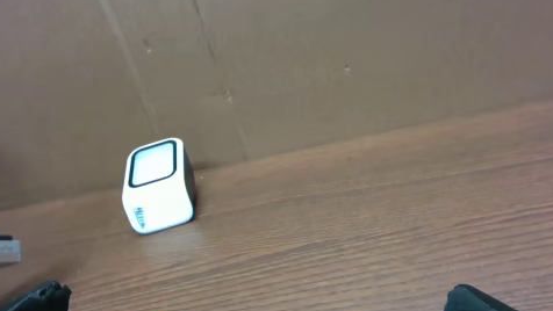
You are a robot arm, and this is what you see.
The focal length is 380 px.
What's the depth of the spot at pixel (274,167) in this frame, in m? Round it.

It's roughly 0.60 meters from the lens.

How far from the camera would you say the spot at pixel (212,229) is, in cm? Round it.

49 centimeters or so.

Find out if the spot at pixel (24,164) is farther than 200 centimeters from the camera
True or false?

false

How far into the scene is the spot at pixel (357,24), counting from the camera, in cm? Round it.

It's about 55 centimeters away.

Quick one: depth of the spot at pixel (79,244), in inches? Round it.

Roughly 21 inches from the viewpoint.

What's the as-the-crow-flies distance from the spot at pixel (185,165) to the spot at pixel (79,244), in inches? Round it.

Best guess: 8 inches.

